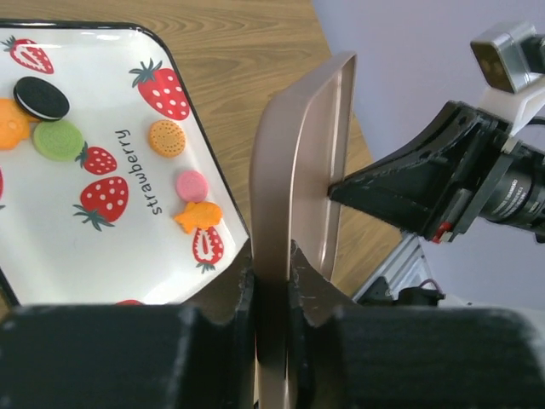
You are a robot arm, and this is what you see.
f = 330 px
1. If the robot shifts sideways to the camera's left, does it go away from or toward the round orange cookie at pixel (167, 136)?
toward
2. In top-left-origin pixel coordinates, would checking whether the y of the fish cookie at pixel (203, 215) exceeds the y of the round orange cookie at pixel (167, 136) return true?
yes
